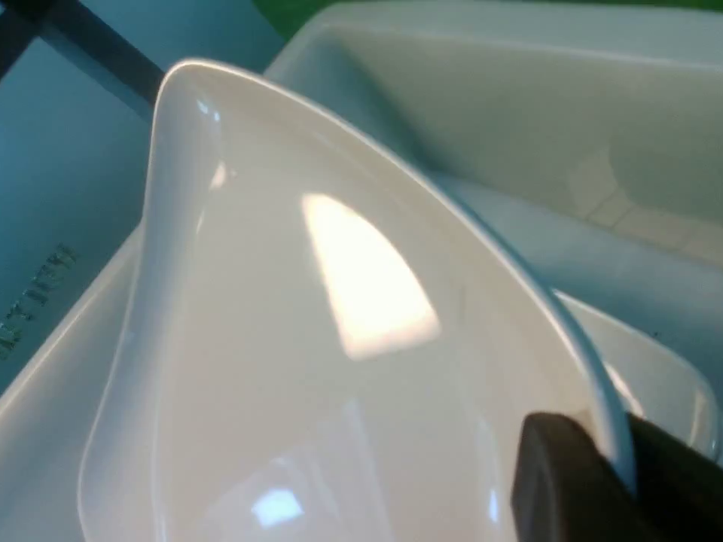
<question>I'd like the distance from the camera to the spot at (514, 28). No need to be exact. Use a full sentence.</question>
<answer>Measured from the camera, the spot at (514, 28) is 0.31 m away.</answer>
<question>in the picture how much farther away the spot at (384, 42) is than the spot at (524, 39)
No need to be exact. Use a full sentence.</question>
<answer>From the viewpoint, the spot at (384, 42) is farther than the spot at (524, 39) by approximately 0.09 m.</answer>
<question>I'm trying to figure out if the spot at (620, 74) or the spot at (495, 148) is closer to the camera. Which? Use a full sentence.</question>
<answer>Looking at the spot at (620, 74) and the spot at (495, 148), the camera sits closer to the spot at (620, 74).</answer>
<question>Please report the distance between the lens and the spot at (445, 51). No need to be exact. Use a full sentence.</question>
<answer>By my estimate, the spot at (445, 51) is 0.36 m from the camera.</answer>
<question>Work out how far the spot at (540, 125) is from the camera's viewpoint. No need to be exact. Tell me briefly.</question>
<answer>The depth of the spot at (540, 125) is 0.35 m.</answer>
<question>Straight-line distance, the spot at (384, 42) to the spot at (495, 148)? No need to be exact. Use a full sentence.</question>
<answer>As the crow flies, the spot at (384, 42) to the spot at (495, 148) is 0.09 m.</answer>
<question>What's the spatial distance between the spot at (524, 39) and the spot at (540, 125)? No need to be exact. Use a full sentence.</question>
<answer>Taking depth into account, the spot at (524, 39) and the spot at (540, 125) are 0.06 m apart.</answer>
